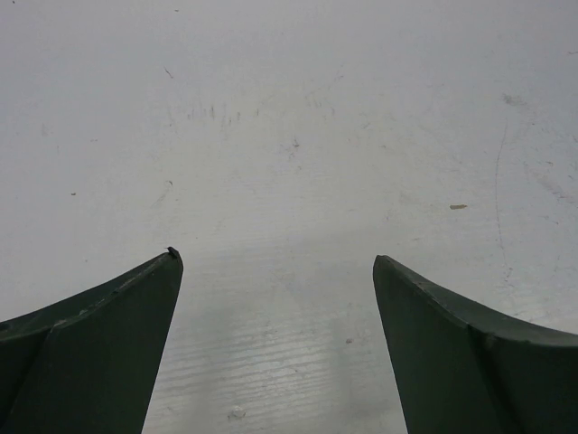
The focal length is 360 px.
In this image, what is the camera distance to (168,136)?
270 millimetres

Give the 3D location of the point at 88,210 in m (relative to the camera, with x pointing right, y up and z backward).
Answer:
(-0.133, 0.007, -0.236)

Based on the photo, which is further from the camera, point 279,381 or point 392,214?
point 392,214

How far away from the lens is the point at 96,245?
224mm

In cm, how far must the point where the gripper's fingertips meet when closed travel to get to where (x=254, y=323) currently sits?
7.0

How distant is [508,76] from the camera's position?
1.034 ft

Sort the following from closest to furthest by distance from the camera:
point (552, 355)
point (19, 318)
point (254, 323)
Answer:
point (552, 355), point (19, 318), point (254, 323)

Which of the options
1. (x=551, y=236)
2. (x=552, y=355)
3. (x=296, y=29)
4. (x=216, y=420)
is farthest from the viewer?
(x=296, y=29)

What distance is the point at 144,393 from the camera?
0.115m

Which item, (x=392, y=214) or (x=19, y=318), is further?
(x=392, y=214)

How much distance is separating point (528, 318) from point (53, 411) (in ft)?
0.776

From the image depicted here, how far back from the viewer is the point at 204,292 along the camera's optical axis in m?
0.212

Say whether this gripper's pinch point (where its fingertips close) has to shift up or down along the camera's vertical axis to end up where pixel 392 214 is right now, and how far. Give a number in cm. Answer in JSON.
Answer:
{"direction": "up", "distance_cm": 2.1}

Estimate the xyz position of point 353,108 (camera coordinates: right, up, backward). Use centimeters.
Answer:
(5.4, 9.1, -28.9)

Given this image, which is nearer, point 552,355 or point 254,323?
point 552,355

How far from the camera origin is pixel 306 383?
0.189 metres

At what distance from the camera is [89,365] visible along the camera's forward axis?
83 mm

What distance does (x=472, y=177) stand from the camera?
259 mm

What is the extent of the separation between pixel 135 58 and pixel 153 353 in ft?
0.930

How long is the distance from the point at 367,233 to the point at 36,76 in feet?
0.992

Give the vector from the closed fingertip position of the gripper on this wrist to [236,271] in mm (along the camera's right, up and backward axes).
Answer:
(-26, -14, -69)

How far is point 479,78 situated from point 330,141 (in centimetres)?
15.9

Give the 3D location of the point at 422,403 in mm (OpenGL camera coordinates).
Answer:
(37, -50, -96)

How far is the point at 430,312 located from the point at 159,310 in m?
0.090

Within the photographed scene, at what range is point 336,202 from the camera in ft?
0.803

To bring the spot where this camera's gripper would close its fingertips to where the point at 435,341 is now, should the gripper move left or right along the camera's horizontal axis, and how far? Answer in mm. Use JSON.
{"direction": "right", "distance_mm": 42}

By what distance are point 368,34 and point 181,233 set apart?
26.1 centimetres
